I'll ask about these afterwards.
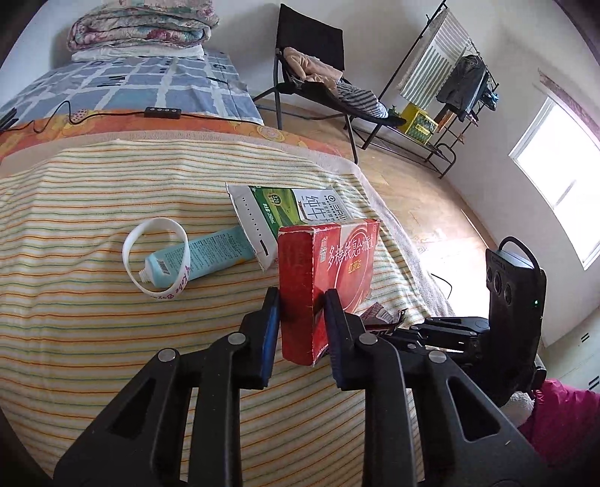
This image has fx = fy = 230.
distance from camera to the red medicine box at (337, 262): 5.3 inches
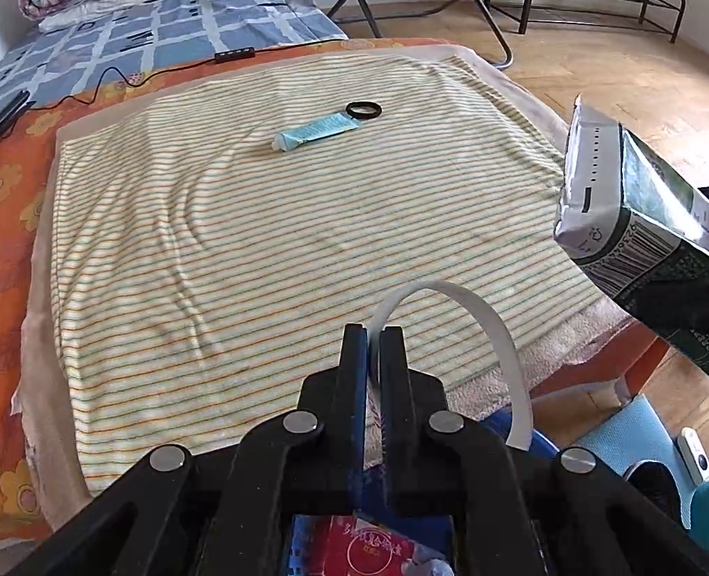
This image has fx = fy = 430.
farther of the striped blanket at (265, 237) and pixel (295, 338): The striped blanket at (265, 237)
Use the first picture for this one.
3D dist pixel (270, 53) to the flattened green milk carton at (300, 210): 61.8 inches
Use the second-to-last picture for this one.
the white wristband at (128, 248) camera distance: 5.7 inches
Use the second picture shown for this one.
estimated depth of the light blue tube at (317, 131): 17.0 inches
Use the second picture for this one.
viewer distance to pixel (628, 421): 21.3 inches
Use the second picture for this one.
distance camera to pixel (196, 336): 11.6 inches
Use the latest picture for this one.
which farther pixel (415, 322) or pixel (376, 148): Pixel (376, 148)
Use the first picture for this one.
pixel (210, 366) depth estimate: 2.4 inches
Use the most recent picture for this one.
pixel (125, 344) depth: 11.1 inches
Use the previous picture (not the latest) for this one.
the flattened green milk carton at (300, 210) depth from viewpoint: 9.0 inches
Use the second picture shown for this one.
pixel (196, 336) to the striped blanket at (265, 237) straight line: 4.2 inches
